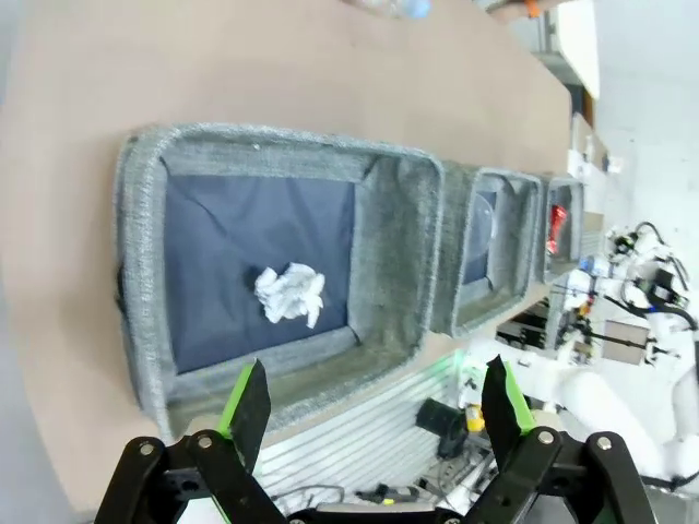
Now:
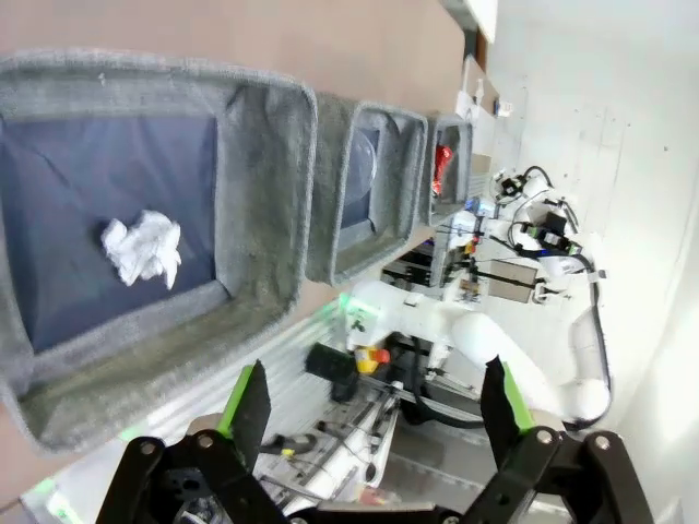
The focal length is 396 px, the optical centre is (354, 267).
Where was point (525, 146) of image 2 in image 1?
[636, 202]
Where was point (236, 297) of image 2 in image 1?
[364, 343]
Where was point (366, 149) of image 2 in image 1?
[485, 210]
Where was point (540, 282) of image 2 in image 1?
[651, 341]
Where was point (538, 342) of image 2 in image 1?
[648, 406]
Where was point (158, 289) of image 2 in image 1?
[299, 329]
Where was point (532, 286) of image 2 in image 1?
[643, 346]
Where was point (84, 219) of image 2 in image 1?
[238, 265]
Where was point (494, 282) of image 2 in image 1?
[607, 343]
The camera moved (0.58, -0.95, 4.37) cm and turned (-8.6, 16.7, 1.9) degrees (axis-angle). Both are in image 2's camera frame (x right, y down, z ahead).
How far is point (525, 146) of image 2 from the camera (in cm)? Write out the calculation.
Same point in image 1: (636, 202)
Lens distortion: too large to triangulate
Depth by eye ≈ 336.4 cm
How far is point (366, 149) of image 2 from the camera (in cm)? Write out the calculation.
Same point in image 1: (485, 210)
Lens distortion: small
With the camera's turn undone = (485, 210) rotated by (8.6, -16.7, -1.9) degrees = (364, 149)
Parallax in x = 364 - 366 = -2 px, too small to triangulate
Depth by eye ≈ 48.3 cm
